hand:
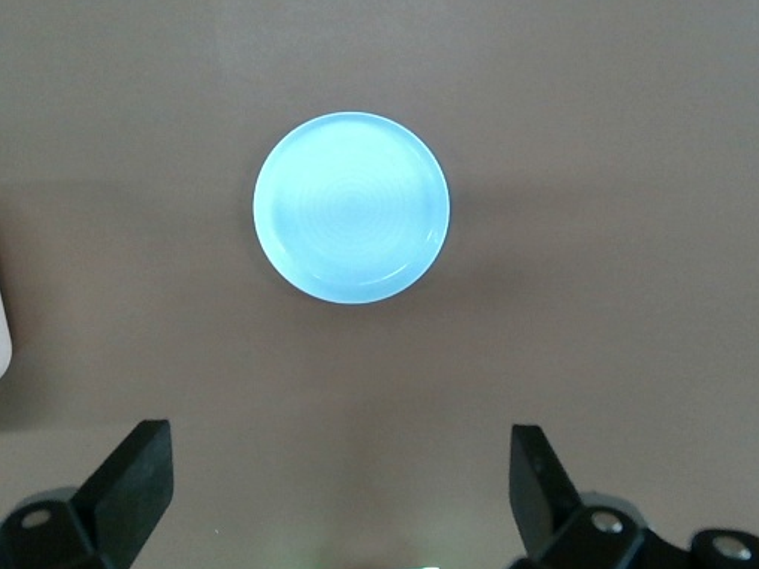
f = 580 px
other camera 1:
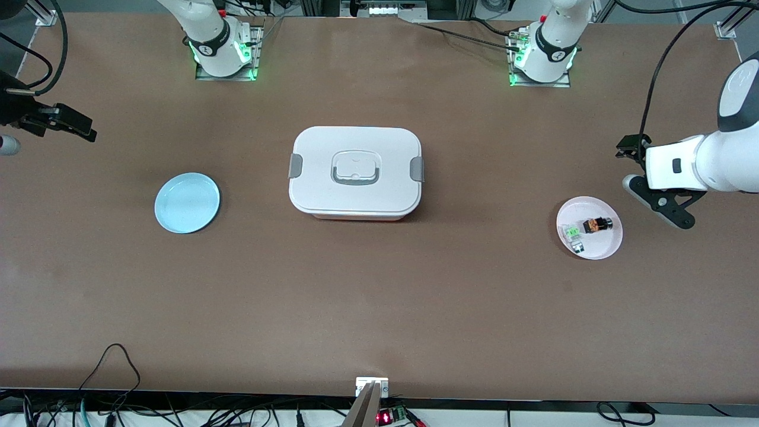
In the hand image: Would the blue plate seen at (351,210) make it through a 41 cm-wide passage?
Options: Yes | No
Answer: Yes
